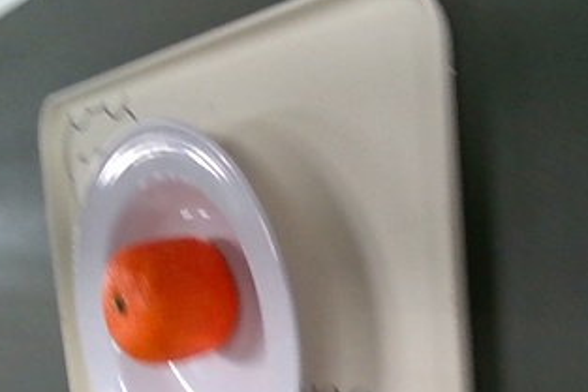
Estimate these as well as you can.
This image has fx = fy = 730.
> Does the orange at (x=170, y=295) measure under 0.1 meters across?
yes
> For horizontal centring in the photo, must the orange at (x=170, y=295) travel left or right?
right
